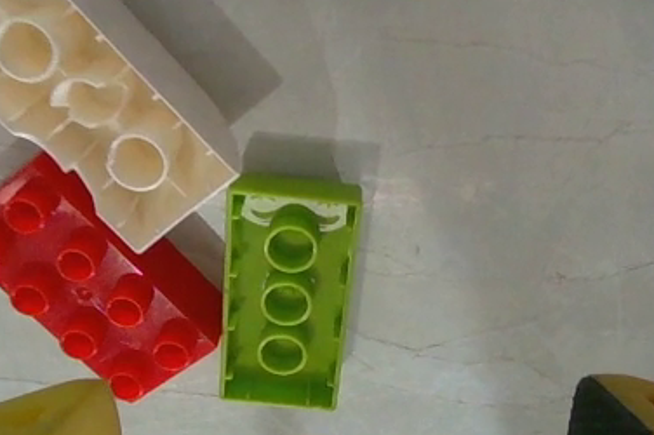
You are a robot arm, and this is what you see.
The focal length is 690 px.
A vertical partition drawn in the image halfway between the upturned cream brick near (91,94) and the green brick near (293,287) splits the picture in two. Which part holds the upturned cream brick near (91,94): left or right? left
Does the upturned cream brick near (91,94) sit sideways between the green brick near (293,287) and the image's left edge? yes
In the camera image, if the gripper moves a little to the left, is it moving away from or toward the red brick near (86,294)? toward
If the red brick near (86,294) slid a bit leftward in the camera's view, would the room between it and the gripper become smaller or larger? larger
